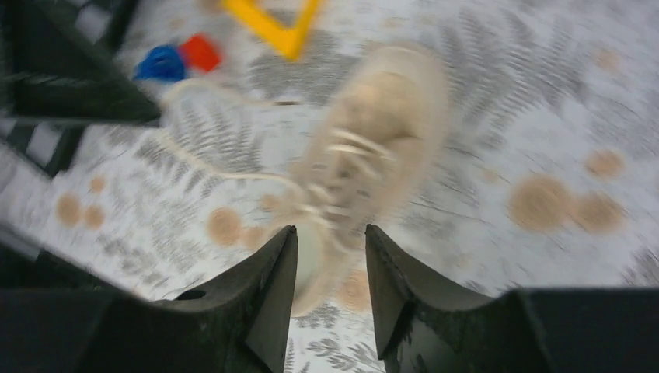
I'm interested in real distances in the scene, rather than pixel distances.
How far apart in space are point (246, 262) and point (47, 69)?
0.175 m

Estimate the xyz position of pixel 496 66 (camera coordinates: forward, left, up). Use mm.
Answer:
(278, -136, 103)

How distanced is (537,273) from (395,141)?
0.159 metres

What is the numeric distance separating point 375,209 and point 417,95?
3.53 inches

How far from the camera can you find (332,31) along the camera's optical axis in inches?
12.37

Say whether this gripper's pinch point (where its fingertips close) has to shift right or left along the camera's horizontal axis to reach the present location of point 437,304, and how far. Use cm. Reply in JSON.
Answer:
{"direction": "right", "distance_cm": 2.0}

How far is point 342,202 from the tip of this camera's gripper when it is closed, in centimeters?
9.3

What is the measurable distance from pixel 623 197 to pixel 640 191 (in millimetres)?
12

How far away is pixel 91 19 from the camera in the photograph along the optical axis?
1.192ft

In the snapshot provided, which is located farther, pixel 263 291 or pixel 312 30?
pixel 312 30

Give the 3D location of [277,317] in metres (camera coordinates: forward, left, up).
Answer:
(0.100, 0.016, -0.038)

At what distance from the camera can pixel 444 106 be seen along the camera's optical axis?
24.9 centimetres

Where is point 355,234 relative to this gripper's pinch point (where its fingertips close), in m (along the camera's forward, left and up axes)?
(0.102, -0.018, -0.015)

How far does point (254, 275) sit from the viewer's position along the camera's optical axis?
88 mm

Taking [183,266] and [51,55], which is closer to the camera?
[51,55]

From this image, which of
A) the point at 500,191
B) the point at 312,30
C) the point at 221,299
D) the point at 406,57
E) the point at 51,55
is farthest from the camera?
the point at 312,30

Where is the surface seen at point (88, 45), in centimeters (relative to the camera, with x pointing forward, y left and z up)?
(18.6, 13.7, 8.1)

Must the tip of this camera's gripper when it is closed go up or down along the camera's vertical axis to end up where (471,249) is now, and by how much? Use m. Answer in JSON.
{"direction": "down", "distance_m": 0.032}

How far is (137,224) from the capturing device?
377mm

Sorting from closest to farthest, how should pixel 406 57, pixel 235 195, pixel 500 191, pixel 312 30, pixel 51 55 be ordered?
pixel 51 55
pixel 406 57
pixel 500 191
pixel 312 30
pixel 235 195

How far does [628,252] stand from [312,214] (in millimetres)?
245

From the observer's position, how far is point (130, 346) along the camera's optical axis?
35 mm

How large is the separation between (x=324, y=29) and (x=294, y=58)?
0.039 m

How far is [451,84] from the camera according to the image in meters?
0.288

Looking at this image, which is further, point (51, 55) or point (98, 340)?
point (51, 55)

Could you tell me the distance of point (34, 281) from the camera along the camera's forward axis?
1.337 ft

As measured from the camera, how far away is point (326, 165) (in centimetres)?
25.1
